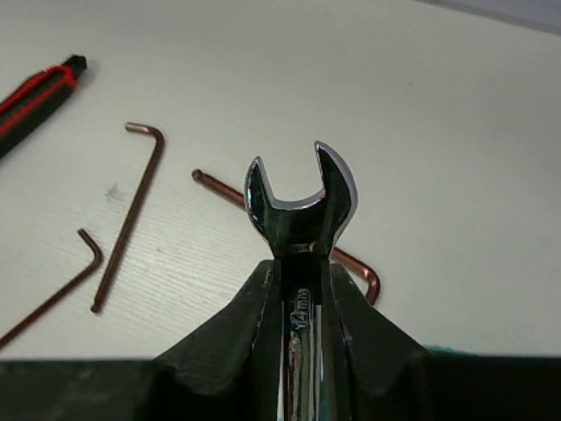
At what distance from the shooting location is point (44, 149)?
1.332 ft

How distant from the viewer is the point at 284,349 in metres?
0.134

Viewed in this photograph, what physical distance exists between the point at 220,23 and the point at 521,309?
0.329 metres

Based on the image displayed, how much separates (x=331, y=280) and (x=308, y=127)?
289 mm

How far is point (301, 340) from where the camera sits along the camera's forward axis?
0.134 metres

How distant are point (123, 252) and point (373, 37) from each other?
26.3 centimetres

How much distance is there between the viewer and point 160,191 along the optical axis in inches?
15.14

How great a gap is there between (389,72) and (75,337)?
303 millimetres

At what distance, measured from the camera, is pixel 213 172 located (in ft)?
1.275

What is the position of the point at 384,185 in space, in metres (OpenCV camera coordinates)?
(0.075, -0.018, 0.376)

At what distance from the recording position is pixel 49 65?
442 mm

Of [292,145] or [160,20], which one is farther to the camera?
[160,20]

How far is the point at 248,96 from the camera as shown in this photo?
416 mm

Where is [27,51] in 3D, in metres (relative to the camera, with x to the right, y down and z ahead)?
(-0.215, -0.136, 0.450)

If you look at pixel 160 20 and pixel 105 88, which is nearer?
pixel 105 88

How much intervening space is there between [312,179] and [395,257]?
8.2 cm

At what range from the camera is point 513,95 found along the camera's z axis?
1.321ft

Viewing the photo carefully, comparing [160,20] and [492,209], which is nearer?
[492,209]

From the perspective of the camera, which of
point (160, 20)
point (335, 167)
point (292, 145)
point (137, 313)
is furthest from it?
point (160, 20)

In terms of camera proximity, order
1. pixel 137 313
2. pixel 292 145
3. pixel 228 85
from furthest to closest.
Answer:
pixel 228 85 > pixel 292 145 > pixel 137 313

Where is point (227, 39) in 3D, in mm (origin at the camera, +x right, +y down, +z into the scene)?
(-45, -145, 443)

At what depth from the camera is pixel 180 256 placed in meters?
0.363

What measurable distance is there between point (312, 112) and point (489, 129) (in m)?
0.136
